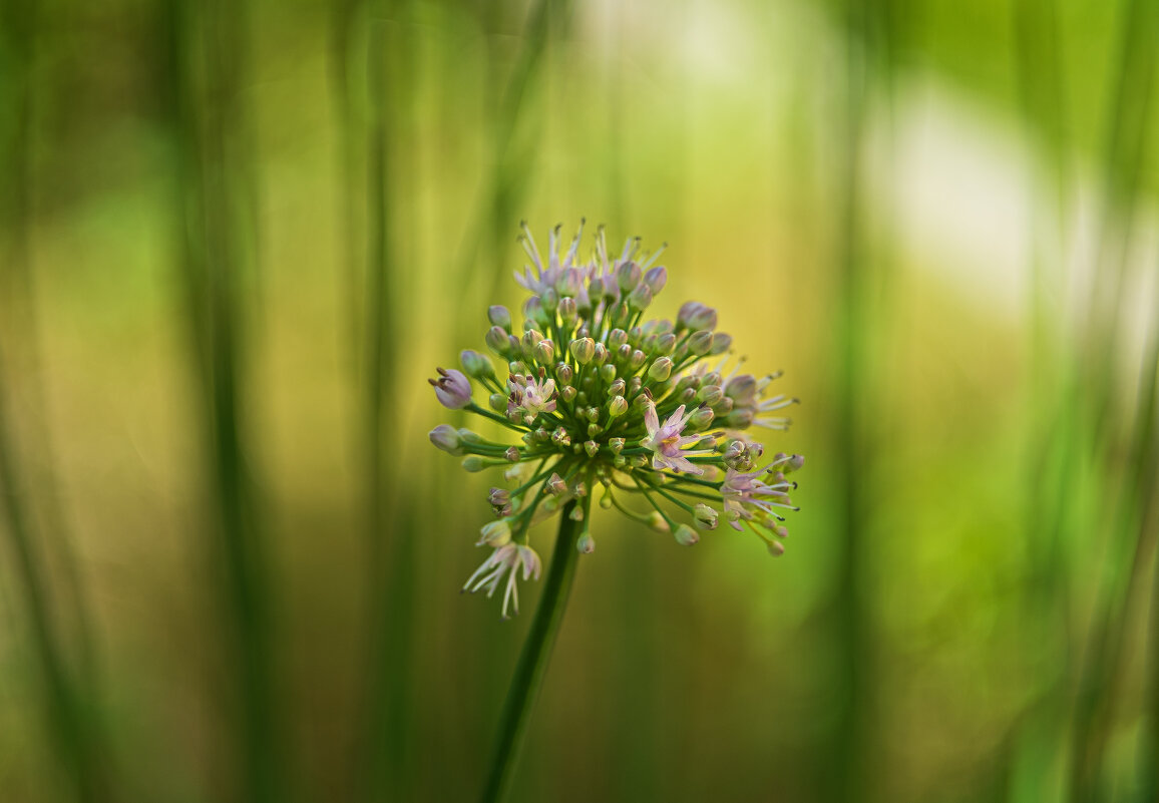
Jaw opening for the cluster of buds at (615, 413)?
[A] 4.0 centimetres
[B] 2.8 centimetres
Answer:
A
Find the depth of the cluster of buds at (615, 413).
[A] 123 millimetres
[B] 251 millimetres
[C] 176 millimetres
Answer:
A
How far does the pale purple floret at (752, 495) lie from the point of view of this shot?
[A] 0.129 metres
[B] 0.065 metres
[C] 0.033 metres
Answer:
A
